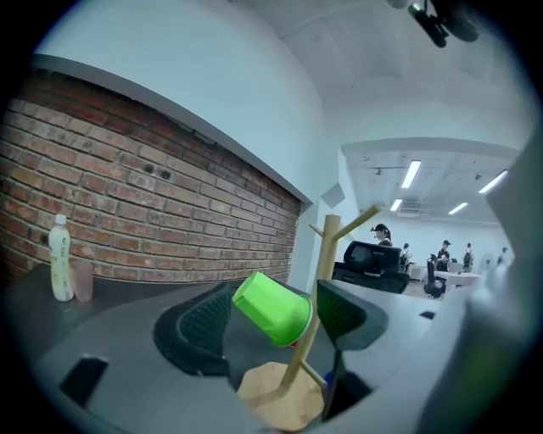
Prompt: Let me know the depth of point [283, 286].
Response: Close to 29.5 in.

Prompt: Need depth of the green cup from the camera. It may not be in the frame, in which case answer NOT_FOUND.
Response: Around 4.7 in.

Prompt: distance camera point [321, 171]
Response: 46.5 in or so.

